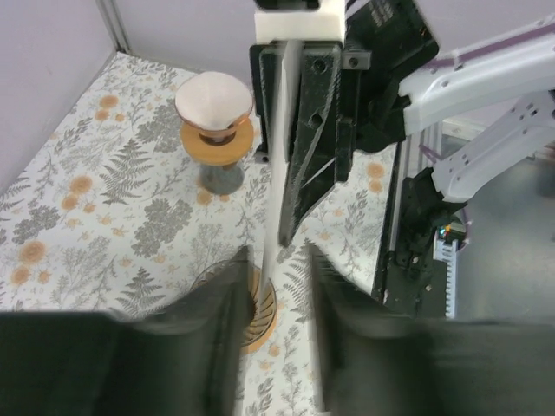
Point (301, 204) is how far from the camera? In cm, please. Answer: I'd say 23.5 cm.
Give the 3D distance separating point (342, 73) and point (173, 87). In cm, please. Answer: 65.6 cm or so.
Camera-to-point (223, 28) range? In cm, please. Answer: About 75.6 cm from the camera.
